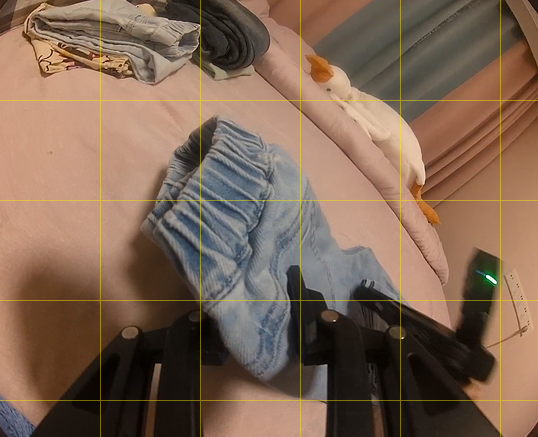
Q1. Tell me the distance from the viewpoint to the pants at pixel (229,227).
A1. 0.093 m

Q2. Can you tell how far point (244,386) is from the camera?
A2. 0.121 m

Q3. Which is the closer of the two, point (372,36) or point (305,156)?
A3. point (305,156)

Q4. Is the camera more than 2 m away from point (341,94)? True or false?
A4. false

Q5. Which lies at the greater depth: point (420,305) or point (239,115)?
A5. point (420,305)

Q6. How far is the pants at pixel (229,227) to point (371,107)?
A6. 0.881 m

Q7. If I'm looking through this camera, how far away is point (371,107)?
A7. 0.737 m

